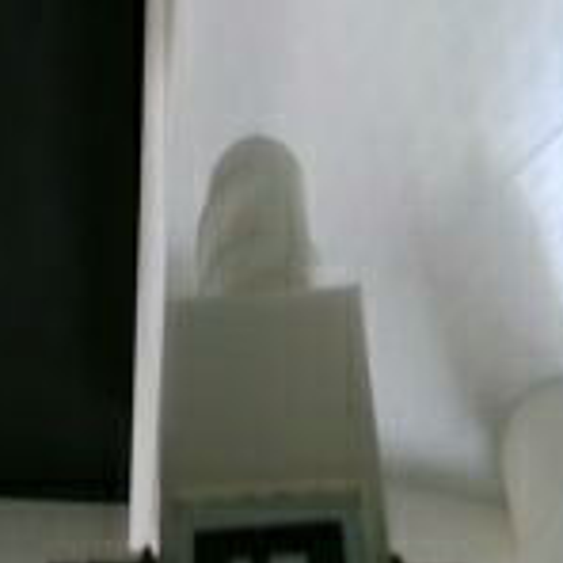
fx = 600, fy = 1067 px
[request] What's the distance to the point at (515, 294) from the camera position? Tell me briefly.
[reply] The depth is 20.0cm.
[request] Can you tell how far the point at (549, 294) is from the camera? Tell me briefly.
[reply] Approximately 20.1cm.
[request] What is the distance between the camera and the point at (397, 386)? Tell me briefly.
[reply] 21.1cm.
